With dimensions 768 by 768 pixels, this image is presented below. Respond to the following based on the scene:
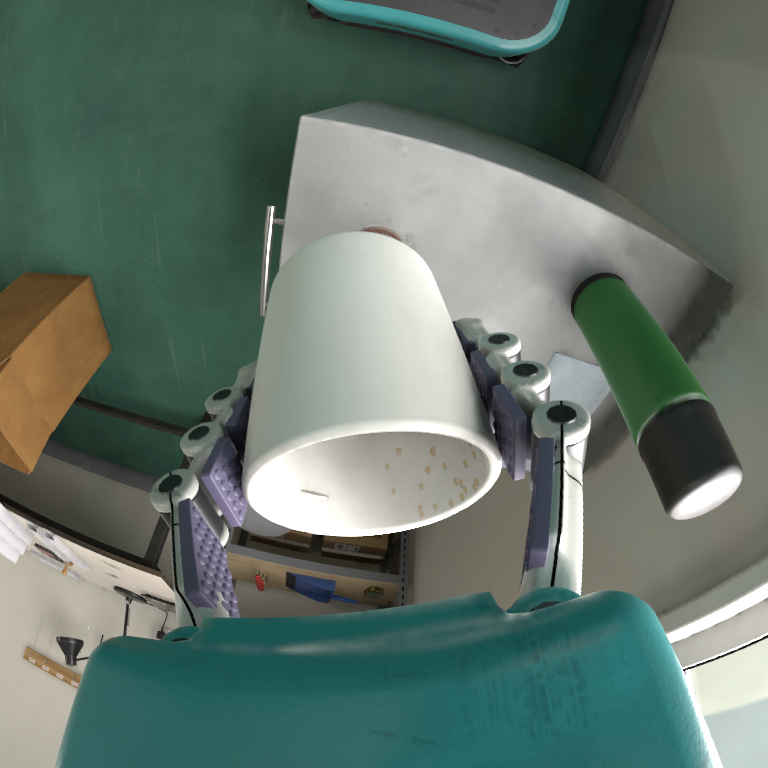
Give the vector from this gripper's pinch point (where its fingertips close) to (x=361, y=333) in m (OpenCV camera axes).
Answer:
(0.002, -0.012, -0.044)

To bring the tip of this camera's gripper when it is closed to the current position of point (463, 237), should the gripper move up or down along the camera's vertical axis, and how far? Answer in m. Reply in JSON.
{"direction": "up", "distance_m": 0.145}

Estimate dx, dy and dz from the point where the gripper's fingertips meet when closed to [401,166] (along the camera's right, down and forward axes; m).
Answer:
(0.024, -0.199, 0.172)

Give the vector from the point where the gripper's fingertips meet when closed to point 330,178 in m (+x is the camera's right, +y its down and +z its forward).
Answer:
(-0.042, -0.193, 0.183)

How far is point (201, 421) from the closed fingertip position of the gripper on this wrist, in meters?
1.509

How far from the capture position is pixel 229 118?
75.4 centimetres

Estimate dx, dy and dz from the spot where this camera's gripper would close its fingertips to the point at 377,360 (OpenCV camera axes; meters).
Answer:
(0.007, -0.005, -0.051)

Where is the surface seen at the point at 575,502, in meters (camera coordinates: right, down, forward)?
(0.040, 0.025, 0.073)

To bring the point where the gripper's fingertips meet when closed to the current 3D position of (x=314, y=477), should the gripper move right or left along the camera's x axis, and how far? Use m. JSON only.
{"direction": "left", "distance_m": 0.019}

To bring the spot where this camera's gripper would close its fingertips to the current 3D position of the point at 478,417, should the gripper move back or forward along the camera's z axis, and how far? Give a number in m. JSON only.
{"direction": "back", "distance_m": 0.047}

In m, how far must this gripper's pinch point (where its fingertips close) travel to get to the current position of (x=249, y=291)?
1.071

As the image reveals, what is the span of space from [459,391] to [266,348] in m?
0.063

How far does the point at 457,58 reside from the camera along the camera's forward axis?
645mm

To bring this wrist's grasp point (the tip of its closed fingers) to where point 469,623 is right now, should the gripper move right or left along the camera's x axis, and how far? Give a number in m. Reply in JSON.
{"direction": "right", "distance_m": 0.019}

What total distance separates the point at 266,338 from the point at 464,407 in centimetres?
7.0

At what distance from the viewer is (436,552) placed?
4.450 ft

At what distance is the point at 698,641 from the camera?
34.7 centimetres

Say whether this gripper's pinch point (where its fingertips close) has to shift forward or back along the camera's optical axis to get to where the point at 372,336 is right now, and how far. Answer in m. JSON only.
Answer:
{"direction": "back", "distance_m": 0.045}

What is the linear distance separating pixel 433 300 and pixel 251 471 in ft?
0.267

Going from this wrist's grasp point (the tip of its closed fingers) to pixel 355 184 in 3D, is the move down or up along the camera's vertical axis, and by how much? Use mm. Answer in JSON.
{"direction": "up", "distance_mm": 187}
